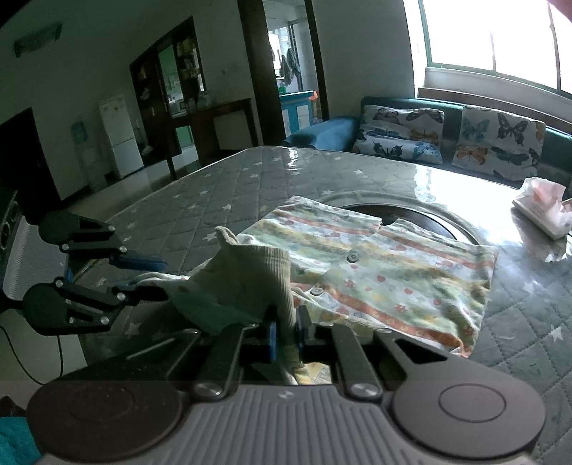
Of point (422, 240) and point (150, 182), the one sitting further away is point (150, 182).
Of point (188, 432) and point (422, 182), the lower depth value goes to point (188, 432).
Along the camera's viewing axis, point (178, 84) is 327.5 cm out.
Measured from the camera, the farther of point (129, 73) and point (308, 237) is point (129, 73).
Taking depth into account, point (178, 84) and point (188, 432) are 442.3 cm apart.
